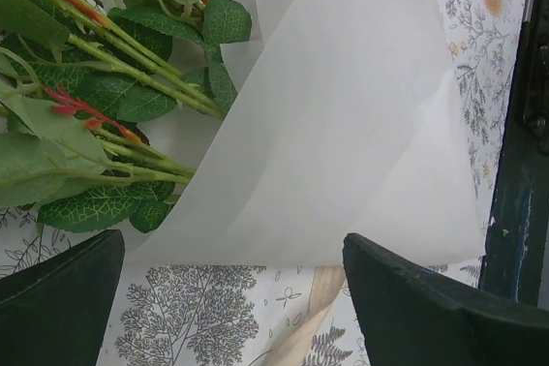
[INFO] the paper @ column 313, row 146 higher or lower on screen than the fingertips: higher
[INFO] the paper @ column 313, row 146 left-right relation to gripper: right
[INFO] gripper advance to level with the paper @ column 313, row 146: 4 cm
